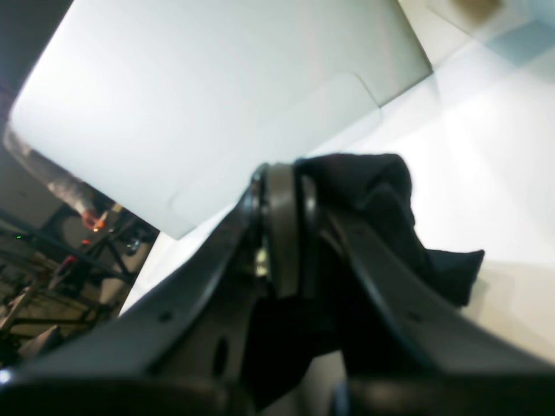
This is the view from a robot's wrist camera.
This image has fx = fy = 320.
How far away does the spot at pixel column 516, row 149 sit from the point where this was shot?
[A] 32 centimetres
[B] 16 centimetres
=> [A]
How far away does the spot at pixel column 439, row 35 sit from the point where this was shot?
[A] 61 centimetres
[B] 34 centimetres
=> [A]
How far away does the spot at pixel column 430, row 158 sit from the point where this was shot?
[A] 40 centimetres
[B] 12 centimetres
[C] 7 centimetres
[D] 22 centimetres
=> [A]
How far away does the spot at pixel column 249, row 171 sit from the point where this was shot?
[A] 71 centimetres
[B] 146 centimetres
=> [A]
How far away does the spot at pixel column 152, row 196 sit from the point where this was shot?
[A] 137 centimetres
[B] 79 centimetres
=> [B]
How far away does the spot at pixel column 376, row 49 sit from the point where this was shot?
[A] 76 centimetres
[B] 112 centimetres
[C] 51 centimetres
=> [C]
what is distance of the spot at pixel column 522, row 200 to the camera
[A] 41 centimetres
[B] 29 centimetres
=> [B]
